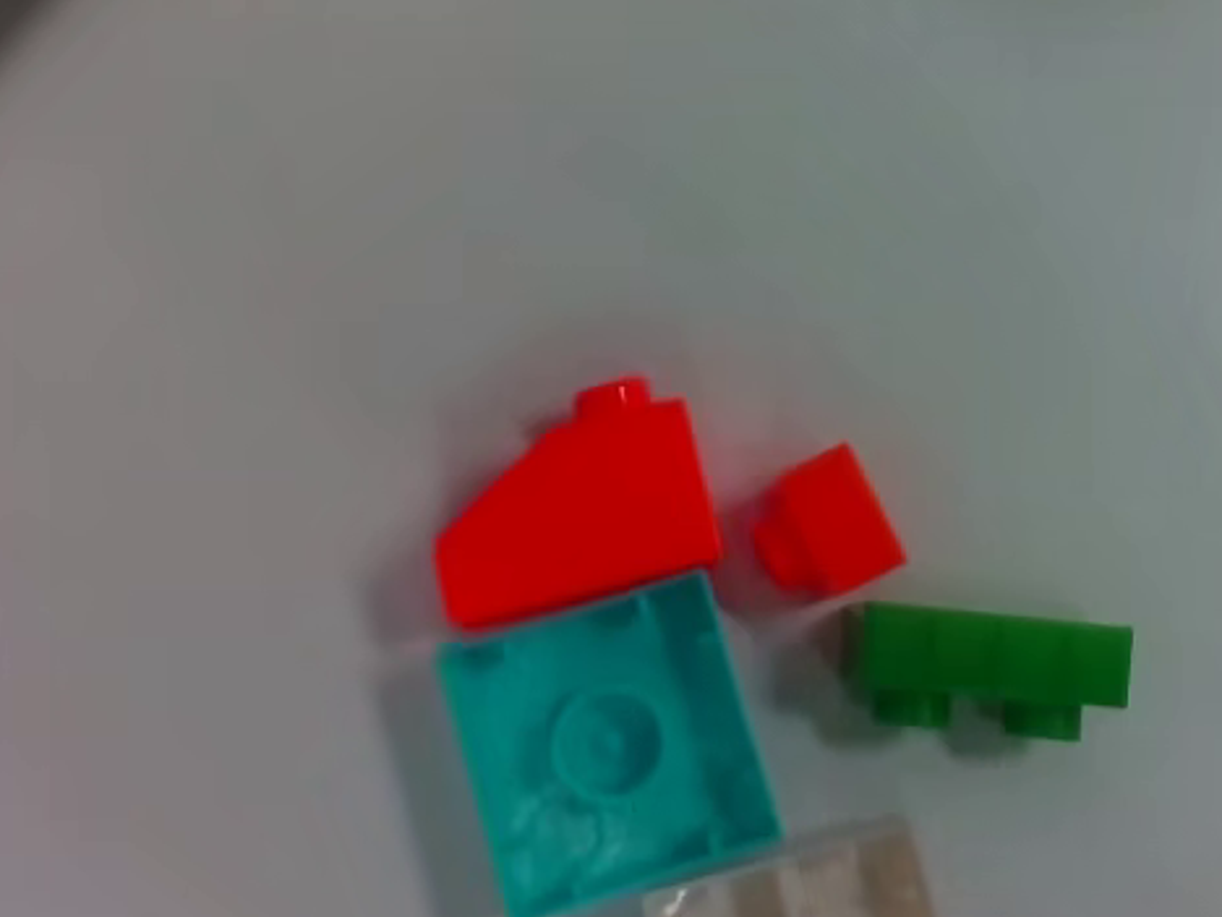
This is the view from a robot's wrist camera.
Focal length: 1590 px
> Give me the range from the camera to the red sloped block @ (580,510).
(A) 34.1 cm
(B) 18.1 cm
B
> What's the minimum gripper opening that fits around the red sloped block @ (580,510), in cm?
2.0 cm
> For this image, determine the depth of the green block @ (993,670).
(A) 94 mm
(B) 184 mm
B
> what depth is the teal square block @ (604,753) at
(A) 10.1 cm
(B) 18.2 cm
B
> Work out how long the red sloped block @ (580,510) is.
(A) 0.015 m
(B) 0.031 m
B
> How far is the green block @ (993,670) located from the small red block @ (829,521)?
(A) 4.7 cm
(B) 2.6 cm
B
